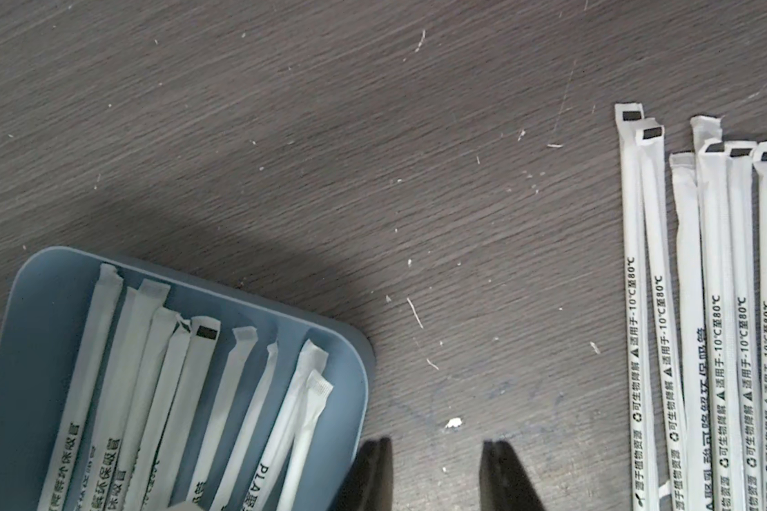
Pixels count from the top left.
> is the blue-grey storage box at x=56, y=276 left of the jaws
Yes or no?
Yes.
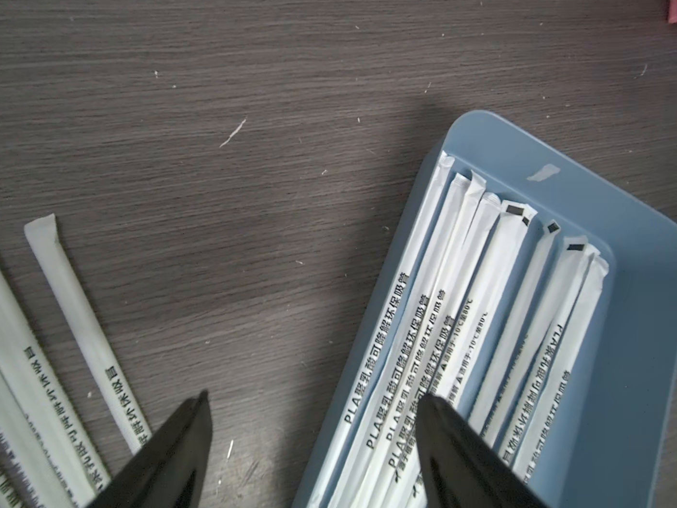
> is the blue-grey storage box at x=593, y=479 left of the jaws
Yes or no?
No.
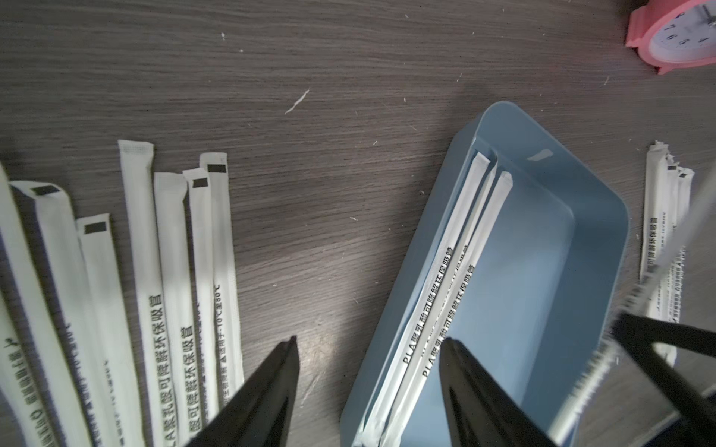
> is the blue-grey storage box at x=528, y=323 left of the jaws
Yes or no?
No.
